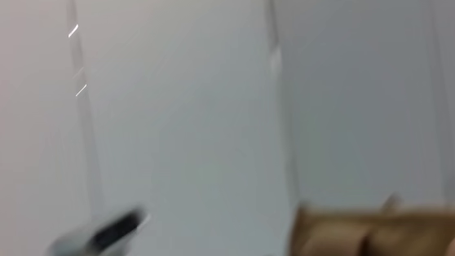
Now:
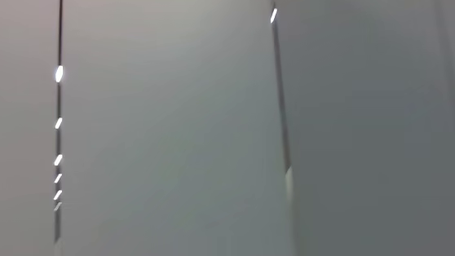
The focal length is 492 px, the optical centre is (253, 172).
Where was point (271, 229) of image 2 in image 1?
[264, 102]
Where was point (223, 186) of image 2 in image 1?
[220, 68]
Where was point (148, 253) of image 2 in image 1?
[165, 129]
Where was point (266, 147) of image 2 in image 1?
[253, 31]
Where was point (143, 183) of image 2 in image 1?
[153, 69]
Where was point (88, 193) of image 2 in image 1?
[108, 81]
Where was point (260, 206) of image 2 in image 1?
[252, 83]
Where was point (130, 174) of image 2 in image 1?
[140, 61]
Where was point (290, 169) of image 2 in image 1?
[275, 49]
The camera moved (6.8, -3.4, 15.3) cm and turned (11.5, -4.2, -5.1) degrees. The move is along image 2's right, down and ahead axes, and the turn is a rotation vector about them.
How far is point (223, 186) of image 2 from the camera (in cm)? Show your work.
In image 1: (220, 68)
Lens distortion: small
With the camera's turn undone = (220, 68) rotated by (-11.5, 4.2, 5.1) degrees = (261, 167)
Disparity in x = 261 - 223 = 38 px
Pixels from centre = 261 - 253 = 8 px
Depth = (focal length * move right - pixels from centre * move ahead) / disparity = (492 * 6.8 - 8 * 15.3) / 38 = (3345.6 - 122.4) / 38 = 3223.2 / 38 = 84.8 cm
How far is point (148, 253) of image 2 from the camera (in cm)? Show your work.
In image 1: (165, 129)
Lens distortion: small
With the camera's turn undone = (165, 129) rotated by (-11.5, 4.2, 5.1) degrees = (202, 222)
Disparity in x = 202 - 148 = 54 px
Pixels from centre = 202 - 253 = -51 px
Depth = (focal length * move right - pixels from centre * move ahead) / disparity = (492 * 6.8 - (-51) * 15.3) / 54 = (3345.6 - (-780.3)) / 54 = 4125.9 / 54 = 76.4 cm
